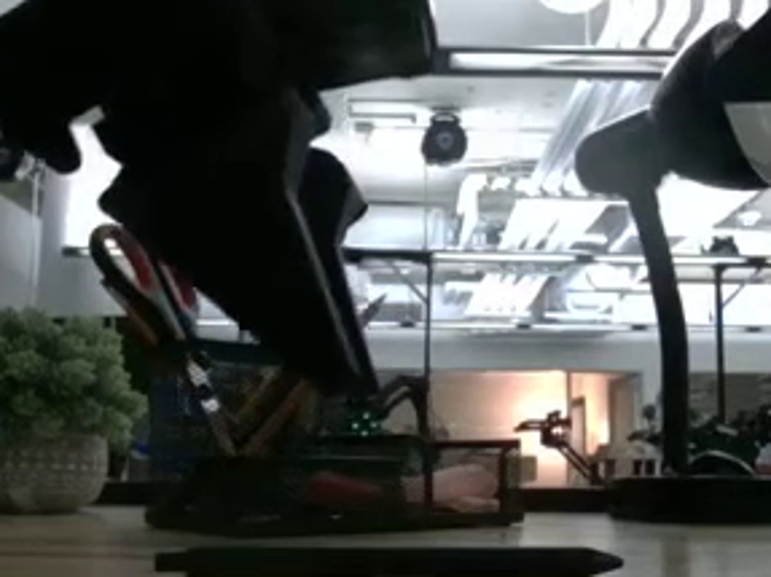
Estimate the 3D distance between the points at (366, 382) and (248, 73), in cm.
10.6
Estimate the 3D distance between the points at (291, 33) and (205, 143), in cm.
6.2
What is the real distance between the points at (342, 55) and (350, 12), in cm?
2.9
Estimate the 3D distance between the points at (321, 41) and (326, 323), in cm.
9.3
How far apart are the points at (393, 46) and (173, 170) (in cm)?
9.6
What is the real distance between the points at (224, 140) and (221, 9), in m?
0.041
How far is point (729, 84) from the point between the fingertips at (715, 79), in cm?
0.7
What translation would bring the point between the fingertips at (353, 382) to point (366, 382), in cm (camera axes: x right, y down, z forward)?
0.4, 0.0, 2.0
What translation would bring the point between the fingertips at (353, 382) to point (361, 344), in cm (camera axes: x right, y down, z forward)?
0.2, -1.3, 2.1
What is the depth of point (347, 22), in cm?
26.2
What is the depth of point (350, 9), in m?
0.253
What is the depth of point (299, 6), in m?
0.255
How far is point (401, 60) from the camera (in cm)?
29.2
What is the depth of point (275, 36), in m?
0.264
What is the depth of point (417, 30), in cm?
27.3
